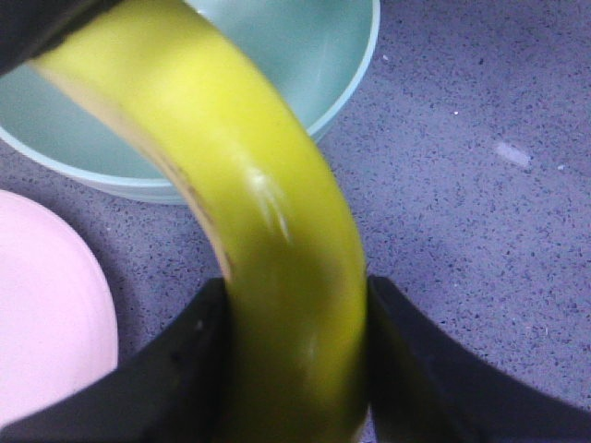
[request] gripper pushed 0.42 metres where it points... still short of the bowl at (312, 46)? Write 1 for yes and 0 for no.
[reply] 0
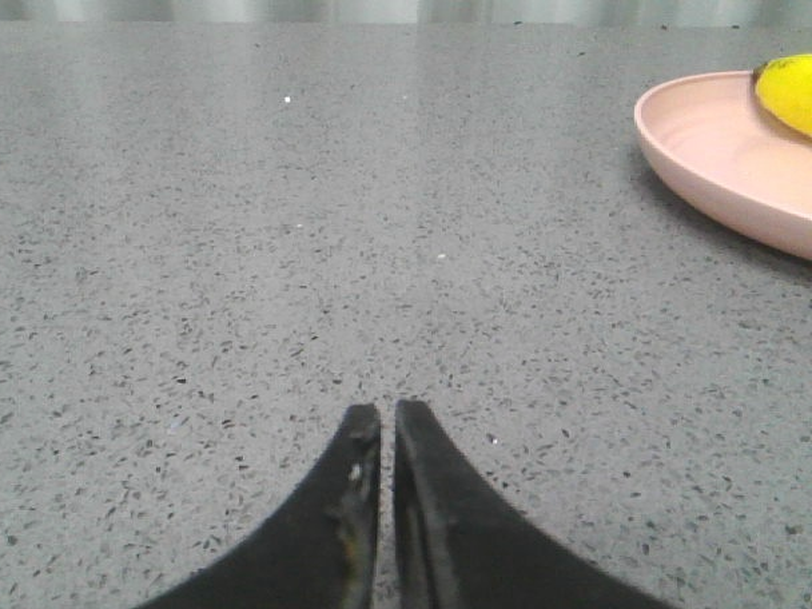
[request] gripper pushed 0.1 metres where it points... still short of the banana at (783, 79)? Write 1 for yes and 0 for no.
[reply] 1
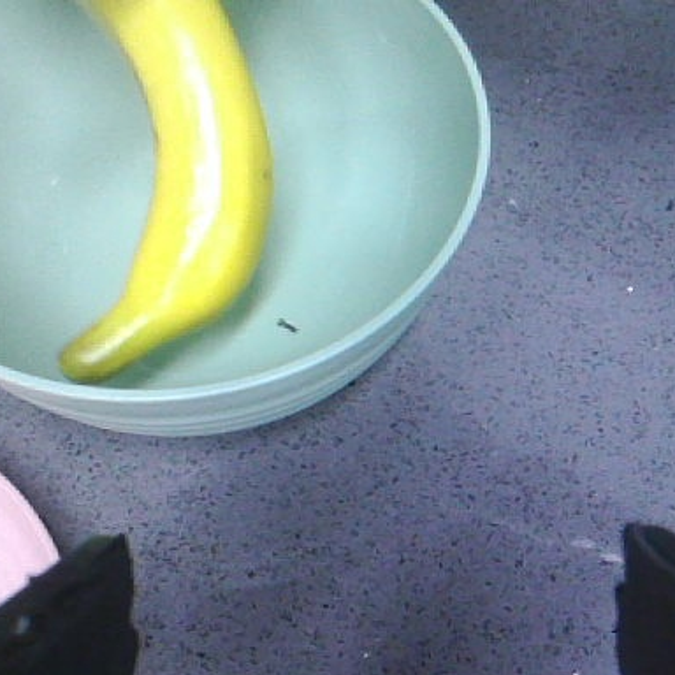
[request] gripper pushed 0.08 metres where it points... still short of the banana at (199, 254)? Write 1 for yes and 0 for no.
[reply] 1
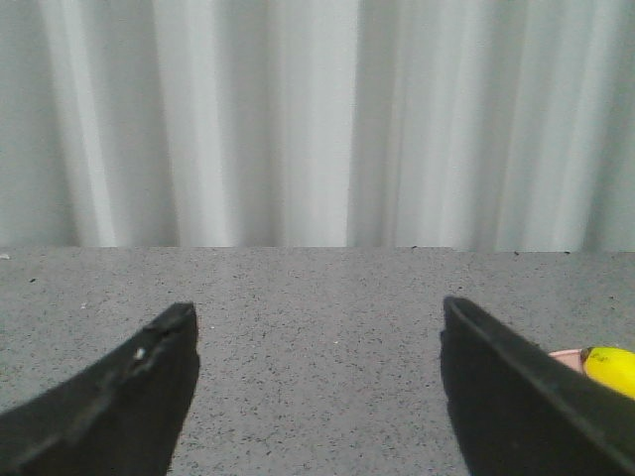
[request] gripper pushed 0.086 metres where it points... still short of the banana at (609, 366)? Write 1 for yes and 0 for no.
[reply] 1
